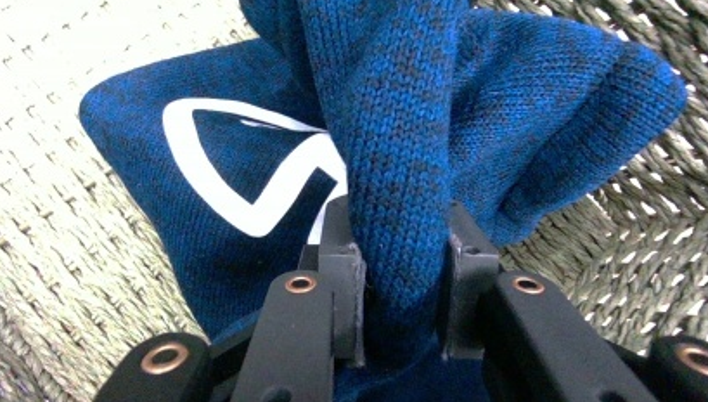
From the look of it, the blue knit @ 399,191 is 7.6 cm from the camera.
From the look of it, the basket floor @ 61,167 is 17.6 cm from the camera.
From the look of it, point 193,321 is 17.2 cm from the camera.
From the look of it, point 116,87 is 15.3 cm from the camera.
From the look of it, point 530,156 is 12.8 cm from the camera.
From the look of it, point 565,347 is 5.6 cm from the camera.
From the lens, point 253,236 is about 11.8 cm away.
